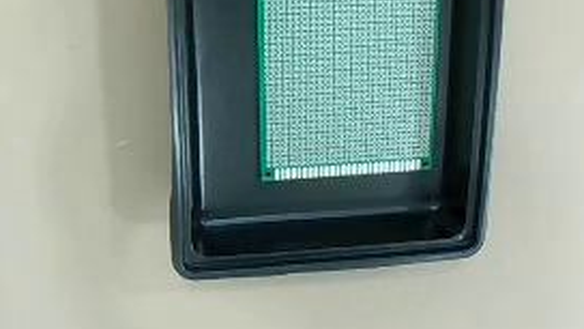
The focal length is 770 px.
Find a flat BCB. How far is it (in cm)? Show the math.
Pixel: (346, 44)
Opposite edges: (258, 43), (441, 43)
Size in the image = 441 − 258 = 183 px
Physical size ≈ 8.1 cm
Distance from the camera = focal length × physical size / size in the image = 770 × 8.1 / 183 = 34.1 cm
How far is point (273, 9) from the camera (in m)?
0.317
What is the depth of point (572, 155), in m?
0.353
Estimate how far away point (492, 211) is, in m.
0.360
